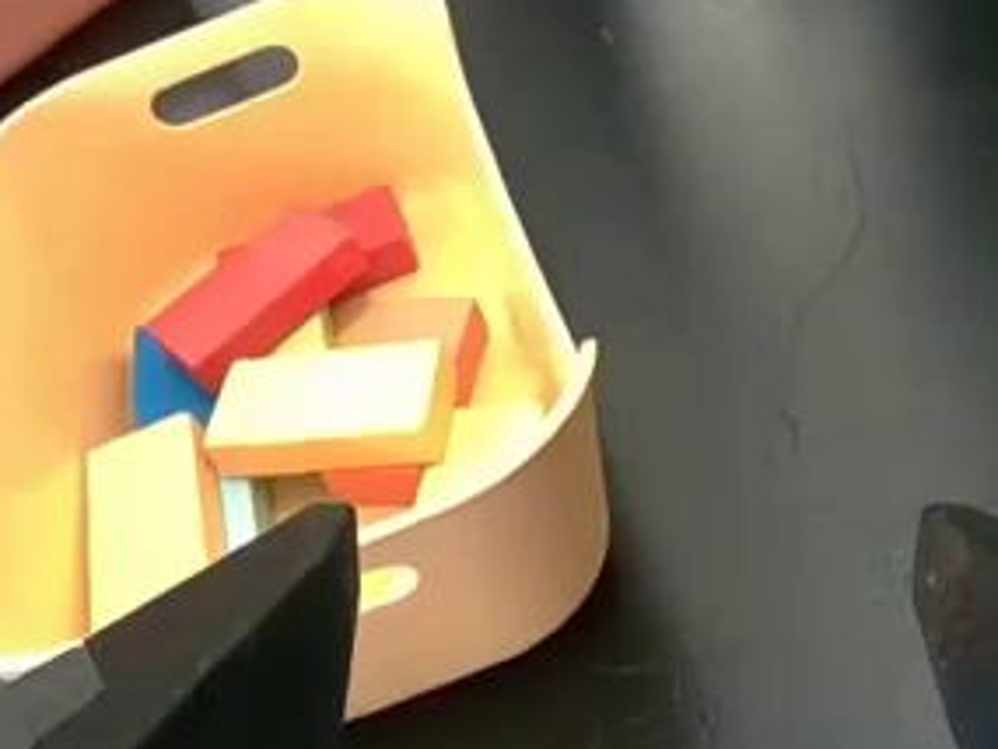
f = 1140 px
Carrying the yellow block near (323, 411) to the yellow bin near (113, 194) means a horizontal move to the left in the frame.
If the yellow bin near (113, 194) were picked up and set down at the red block near (285, 274), it would have traveled across the image to the right.
The way the yellow block near (323, 411) must go, vertically in the frame, to land at the red block near (285, 274) is up.
In this shot, the vertical image direction of the yellow bin near (113, 194) with respect to the yellow block near (323, 411) is up.
